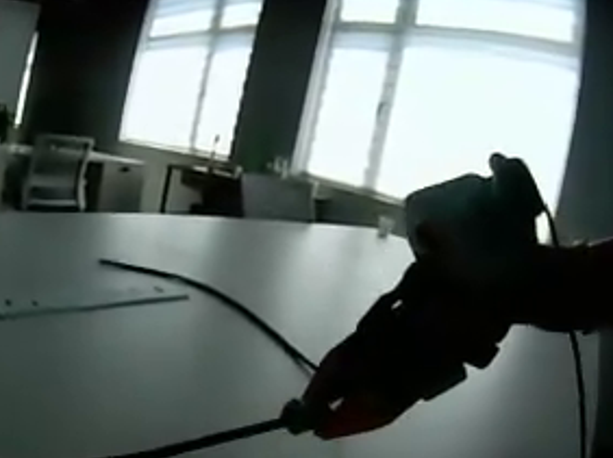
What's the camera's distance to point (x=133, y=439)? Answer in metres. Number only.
0.30

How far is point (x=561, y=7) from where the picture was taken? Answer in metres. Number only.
2.19

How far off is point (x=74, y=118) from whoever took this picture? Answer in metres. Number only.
5.48

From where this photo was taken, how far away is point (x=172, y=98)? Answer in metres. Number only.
4.50

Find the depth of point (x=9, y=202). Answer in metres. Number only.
3.08

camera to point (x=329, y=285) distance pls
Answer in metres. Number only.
0.92

